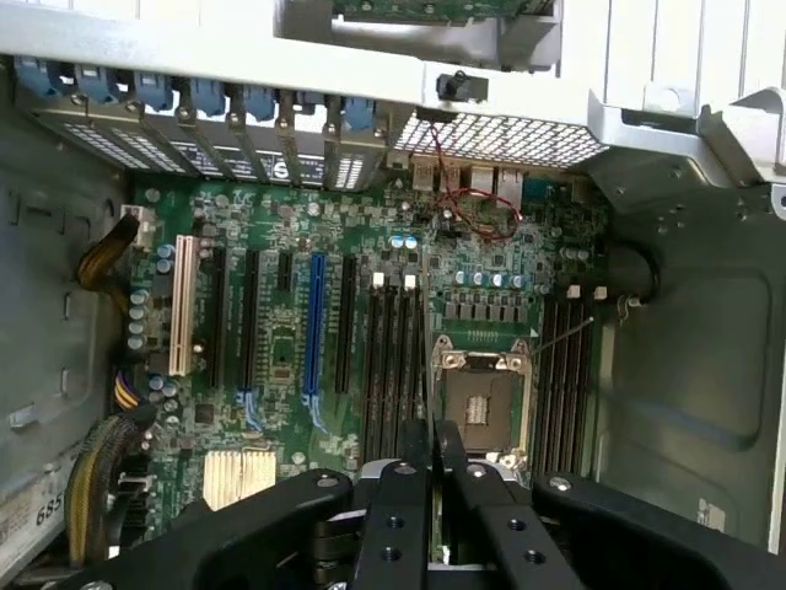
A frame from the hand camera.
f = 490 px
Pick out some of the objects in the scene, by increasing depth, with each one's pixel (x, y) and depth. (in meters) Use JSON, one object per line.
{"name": "blue plastic clip", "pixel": [42, 78], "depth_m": 0.177}
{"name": "blue plastic clip", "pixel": [98, 84], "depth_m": 0.179}
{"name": "blue plastic clip", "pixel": [155, 90], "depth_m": 0.188}
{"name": "blue plastic clip", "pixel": [208, 96], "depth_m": 0.191}
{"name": "blue plastic clip", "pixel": [258, 102], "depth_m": 0.194}
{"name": "blue plastic clip", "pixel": [359, 116], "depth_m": 0.201}
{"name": "black yellow cable bundle", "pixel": [93, 475], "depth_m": 0.227}
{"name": "black yellow cable bundle", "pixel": [93, 272], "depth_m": 0.238}
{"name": "black yellow cable bundle", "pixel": [124, 395], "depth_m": 0.272}
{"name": "white expansion slot", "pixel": [186, 264], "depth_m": 0.295}
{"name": "black PCIe slot", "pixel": [221, 267], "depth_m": 0.304}
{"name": "black PCIe slot", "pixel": [253, 258], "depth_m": 0.308}
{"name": "black RAM slot", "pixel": [285, 264], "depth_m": 0.310}
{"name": "green motherboard", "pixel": [318, 314], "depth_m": 0.314}
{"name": "blue PCIe slot", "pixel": [318, 261], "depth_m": 0.316}
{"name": "black RAM slot", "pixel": [345, 331], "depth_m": 0.321}
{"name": "black RAM slot", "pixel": [370, 405], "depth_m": 0.327}
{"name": "black PCIe slot", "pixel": [383, 395], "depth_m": 0.329}

